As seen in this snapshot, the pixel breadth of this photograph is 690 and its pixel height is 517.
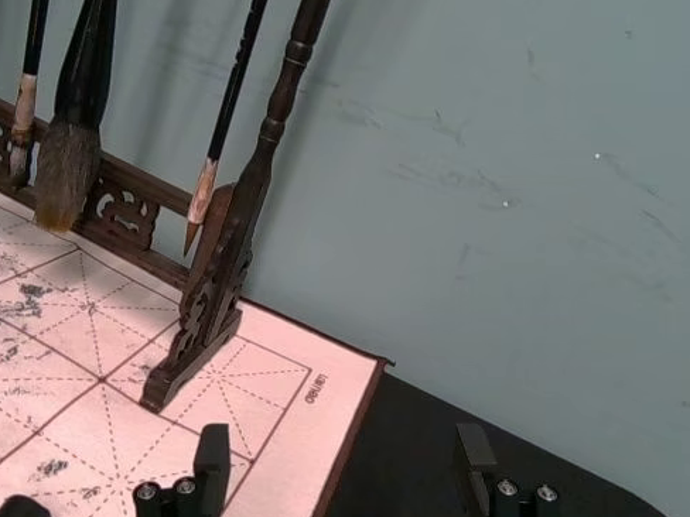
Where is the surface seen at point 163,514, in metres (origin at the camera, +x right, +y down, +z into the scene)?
(-0.043, 0.062, 0.130)

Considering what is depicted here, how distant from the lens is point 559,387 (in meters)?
0.419

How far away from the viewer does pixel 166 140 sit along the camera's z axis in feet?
1.395

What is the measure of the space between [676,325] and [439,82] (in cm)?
23.0

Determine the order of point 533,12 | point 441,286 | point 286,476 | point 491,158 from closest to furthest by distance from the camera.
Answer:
1. point 286,476
2. point 533,12
3. point 491,158
4. point 441,286

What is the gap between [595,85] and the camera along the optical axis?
351 mm

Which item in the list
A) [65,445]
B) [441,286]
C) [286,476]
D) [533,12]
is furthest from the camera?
[441,286]

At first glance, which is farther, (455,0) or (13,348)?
(455,0)

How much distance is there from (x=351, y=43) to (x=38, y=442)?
11.86 inches

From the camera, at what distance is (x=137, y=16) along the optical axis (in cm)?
39.9

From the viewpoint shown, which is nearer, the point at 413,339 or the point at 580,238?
the point at 580,238

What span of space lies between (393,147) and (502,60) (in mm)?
88

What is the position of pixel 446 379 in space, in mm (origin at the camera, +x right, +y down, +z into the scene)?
(78, 94, 436)

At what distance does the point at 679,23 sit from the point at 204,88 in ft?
1.005

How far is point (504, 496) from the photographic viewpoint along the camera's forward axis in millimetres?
137

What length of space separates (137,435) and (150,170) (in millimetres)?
225

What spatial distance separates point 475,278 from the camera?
407 millimetres

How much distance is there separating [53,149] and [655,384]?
0.421 m

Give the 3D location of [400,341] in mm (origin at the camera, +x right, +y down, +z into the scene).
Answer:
(43, 64, 435)

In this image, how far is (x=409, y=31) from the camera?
1.192 ft

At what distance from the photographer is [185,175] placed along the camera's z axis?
17.00 inches

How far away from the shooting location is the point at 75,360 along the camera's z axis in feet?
1.040

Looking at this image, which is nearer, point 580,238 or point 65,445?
point 65,445
